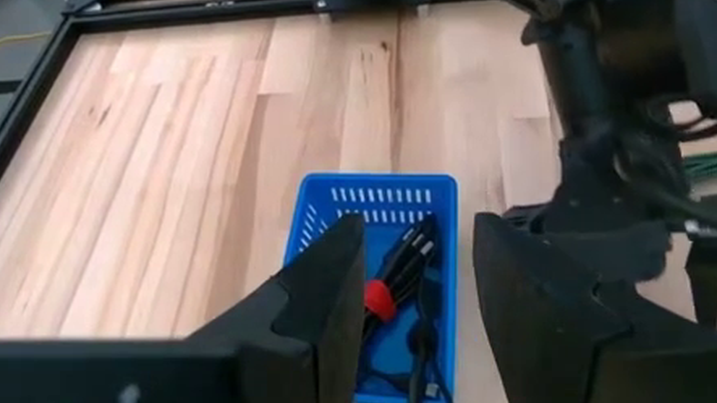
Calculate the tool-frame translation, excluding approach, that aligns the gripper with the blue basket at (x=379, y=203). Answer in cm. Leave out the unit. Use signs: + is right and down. [-0.8, 11.9]
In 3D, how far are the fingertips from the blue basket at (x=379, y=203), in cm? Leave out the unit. 29.0
